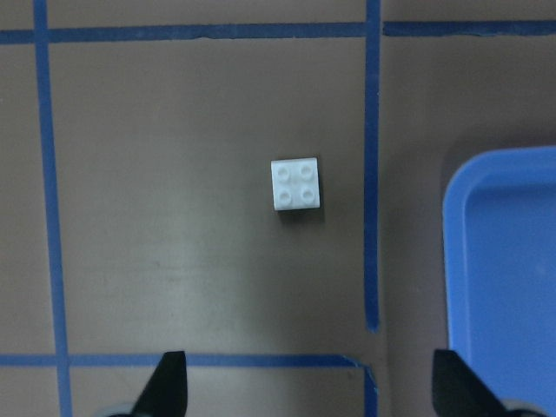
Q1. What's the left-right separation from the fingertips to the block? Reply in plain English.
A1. Approximately 0.4 centimetres left.

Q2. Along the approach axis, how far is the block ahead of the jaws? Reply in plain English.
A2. Close to 12.6 centimetres.

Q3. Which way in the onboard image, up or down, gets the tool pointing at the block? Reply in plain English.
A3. Camera frame says up.

